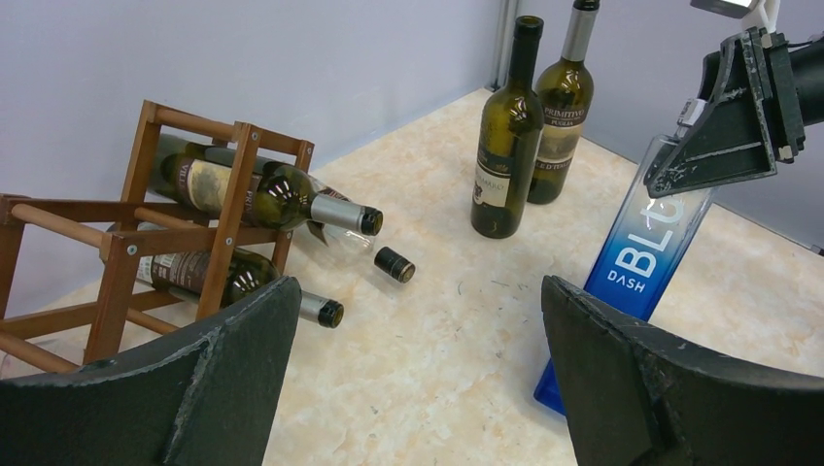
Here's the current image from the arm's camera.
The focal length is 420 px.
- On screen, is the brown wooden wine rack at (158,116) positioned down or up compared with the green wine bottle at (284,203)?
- up
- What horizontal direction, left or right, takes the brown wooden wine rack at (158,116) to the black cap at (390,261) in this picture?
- right
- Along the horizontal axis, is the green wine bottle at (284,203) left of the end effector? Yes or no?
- yes
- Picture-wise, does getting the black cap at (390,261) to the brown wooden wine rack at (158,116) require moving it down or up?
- up
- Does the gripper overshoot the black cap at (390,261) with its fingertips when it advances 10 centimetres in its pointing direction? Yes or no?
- no
